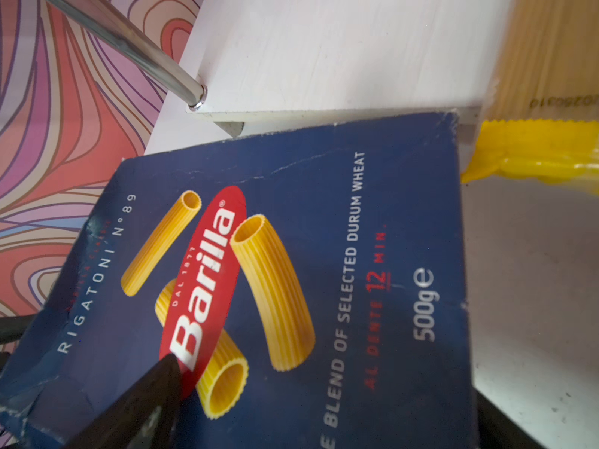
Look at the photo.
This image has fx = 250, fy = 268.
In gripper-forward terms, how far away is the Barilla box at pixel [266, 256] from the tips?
0.8 inches
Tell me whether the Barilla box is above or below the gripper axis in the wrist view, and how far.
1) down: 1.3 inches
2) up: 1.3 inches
2
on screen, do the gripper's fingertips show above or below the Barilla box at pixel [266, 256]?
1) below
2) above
1
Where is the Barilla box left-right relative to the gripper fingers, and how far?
left: 0.4 inches
